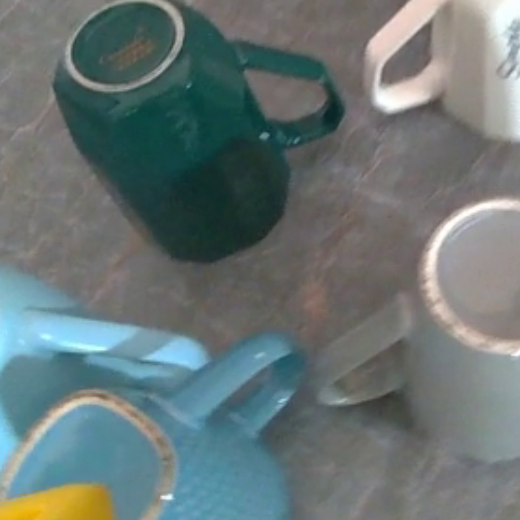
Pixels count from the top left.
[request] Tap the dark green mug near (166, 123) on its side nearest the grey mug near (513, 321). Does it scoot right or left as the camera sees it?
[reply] left
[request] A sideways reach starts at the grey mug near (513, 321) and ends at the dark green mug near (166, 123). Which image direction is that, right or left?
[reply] left
